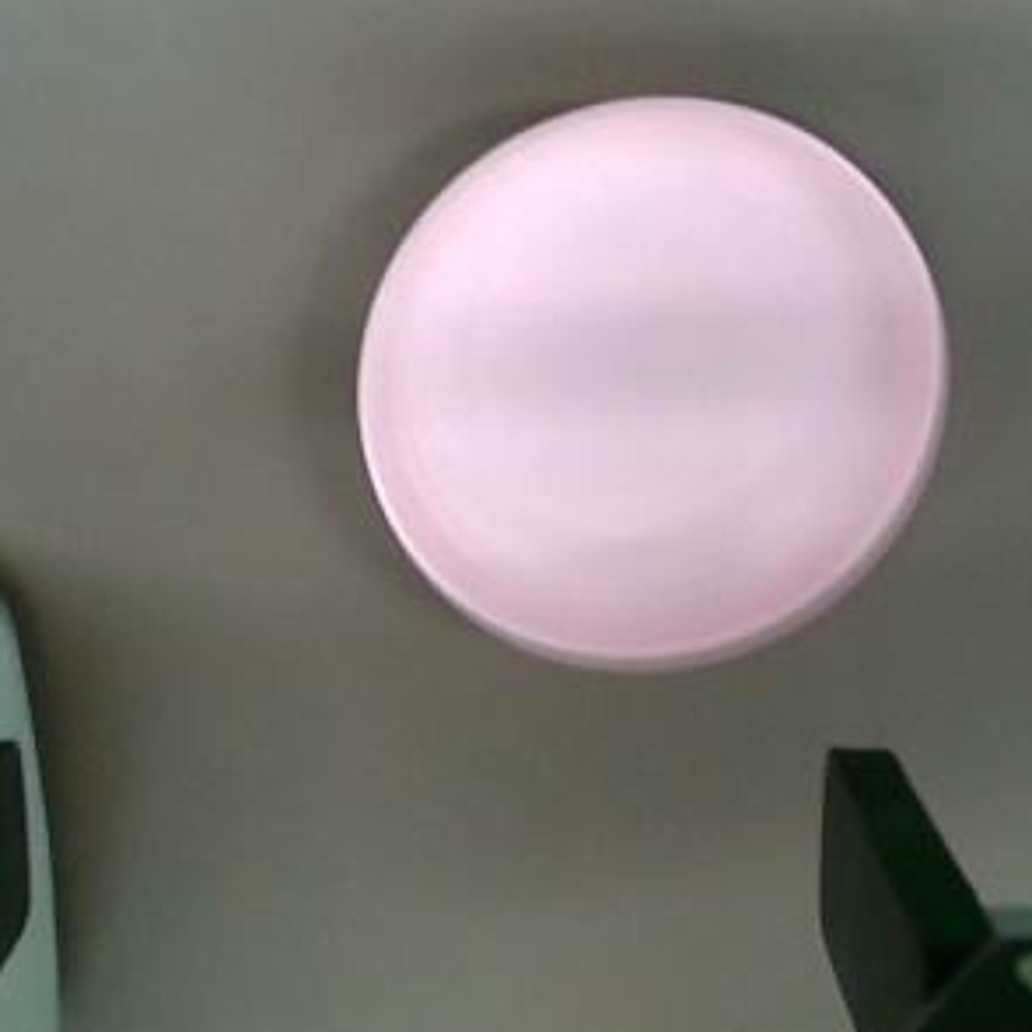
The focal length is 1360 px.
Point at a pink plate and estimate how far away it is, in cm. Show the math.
Pixel: (652, 383)
Edge pixels: (358, 384), (946, 384)
Span in pixels = 946 - 358 = 588 px
Real span ~ 20.3 cm
Depth = focal length * real span / span in pixels = 1360 * 20.3 / 588 = 47.0 cm
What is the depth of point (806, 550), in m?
0.485
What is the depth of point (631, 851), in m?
0.528
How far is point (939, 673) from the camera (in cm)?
52.5
